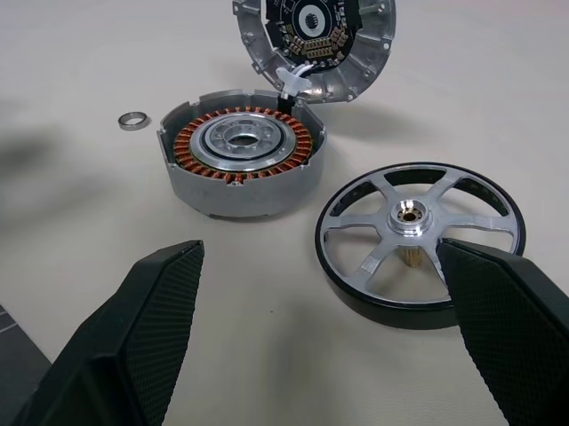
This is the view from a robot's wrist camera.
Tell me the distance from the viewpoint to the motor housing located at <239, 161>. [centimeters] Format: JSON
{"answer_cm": 18}
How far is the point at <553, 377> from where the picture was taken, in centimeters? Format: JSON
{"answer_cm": 6}
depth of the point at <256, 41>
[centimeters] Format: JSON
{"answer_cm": 21}
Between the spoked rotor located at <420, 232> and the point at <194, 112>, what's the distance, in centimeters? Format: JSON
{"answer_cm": 15}
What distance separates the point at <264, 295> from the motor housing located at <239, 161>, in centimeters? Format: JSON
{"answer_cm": 7}
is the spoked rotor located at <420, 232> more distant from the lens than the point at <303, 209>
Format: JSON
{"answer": false}
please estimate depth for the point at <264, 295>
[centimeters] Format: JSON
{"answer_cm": 16}
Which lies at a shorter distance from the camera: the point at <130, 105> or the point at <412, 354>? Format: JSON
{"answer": "point at <412, 354>"}
